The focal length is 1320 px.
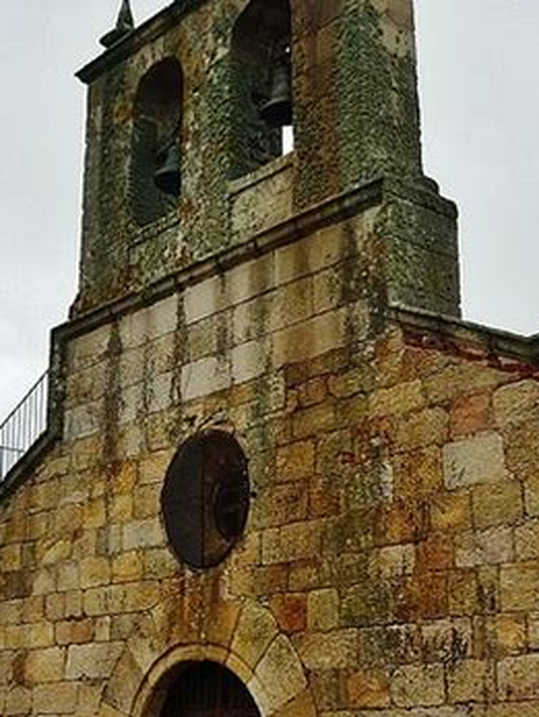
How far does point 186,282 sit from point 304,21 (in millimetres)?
2290

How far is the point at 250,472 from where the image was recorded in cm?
976

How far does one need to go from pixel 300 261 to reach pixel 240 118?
1.93 m

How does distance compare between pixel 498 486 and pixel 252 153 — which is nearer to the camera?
pixel 498 486

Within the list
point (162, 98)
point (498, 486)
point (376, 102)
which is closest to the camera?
point (498, 486)

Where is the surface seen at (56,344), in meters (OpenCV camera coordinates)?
(-2.00, -0.14, 12.30)

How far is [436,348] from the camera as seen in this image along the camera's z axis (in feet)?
28.5

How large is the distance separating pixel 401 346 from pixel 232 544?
207 cm

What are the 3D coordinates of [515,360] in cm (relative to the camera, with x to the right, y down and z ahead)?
(153, 1, 829)

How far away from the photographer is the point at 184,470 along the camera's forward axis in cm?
1049

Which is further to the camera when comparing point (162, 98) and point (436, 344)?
point (162, 98)

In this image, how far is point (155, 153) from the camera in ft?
41.3

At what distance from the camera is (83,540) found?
1135 centimetres

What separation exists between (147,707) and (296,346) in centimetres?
312

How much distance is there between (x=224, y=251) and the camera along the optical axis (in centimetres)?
1045

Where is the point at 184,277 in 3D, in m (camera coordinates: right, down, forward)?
(-0.70, -0.67, 10.85)

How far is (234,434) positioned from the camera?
10039 mm

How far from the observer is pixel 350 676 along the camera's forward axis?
8607 mm

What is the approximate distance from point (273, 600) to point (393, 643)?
3.91 feet

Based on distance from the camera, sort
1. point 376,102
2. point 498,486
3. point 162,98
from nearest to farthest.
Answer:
point 498,486, point 376,102, point 162,98

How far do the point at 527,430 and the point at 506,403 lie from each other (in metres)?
0.23

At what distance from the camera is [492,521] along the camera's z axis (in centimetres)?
799

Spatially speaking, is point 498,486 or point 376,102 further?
point 376,102
